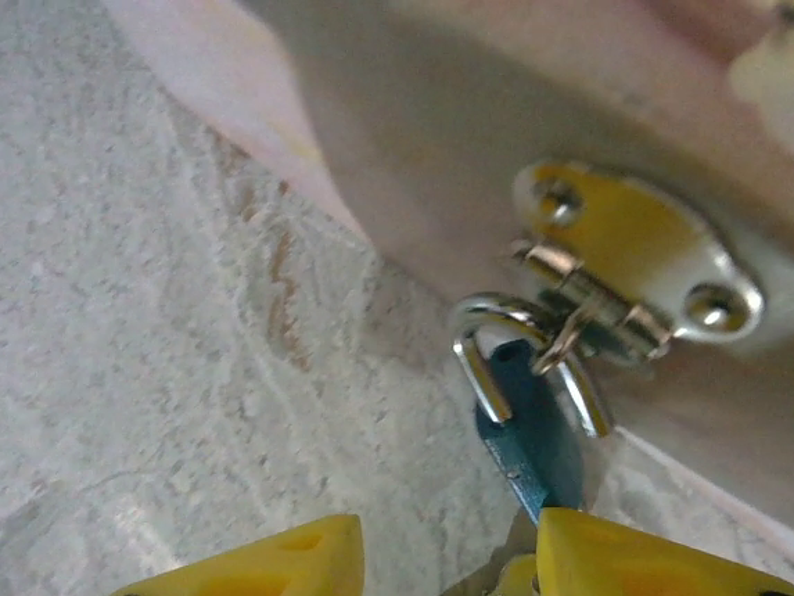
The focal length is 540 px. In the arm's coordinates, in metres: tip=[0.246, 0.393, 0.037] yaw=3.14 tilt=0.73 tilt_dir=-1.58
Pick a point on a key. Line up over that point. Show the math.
Key: pixel (516, 584)
Where the gripper would land: (451, 530)
Gap right in the picture ≈ 0.013 m
Gap up in the picture ≈ -0.011 m
Picture right, in the arm's axes = (cos(yaw), sin(yaw)) = (cos(3.14), sin(3.14)) = (-1.000, 0.002)
Picture up, in the arm's axes = (-sin(yaw), cos(yaw)) = (-0.002, -1.000)
Move = gap right · picture right + gap up · picture up = 0.013 · (-1.000, 0.002) + (-0.011) · (-0.002, -1.000) = (-0.013, 0.011) m
Goal = tip + move = (0.246, 0.393) + (-0.013, 0.011) = (0.233, 0.404) m
Distance to move = √((-0.013)² + 0.011²) = 0.017 m
Already lined up (within 0.02 m)? 0.017 < 0.02, so yes
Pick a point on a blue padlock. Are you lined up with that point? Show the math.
Blue padlock: pixel (532, 430)
Where the gripper would land: (451, 530)
Gap right in the picture ≈ 0.015 m
Gap up in the picture ≈ 0.018 m
Picture right, in the arm's axes = (cos(yaw), sin(yaw)) = (cos(3.14), sin(3.14)) = (-1.000, 0.002)
Picture up, in the arm's axes = (-sin(yaw), cos(yaw)) = (-0.002, -1.000)
Move = gap right · picture right + gap up · picture up = 0.015 · (-1.000, 0.002) + 0.018 · (-0.002, -1.000) = (-0.015, -0.018) m
Goal = tip + move = (0.246, 0.393) + (-0.015, -0.018) = (0.231, 0.375) m
Distance to move = √((-0.015)² + (-0.018)²) = 0.023 m
Lined up (within 0.02 m)? 0.023 ≥ 0.02, so no
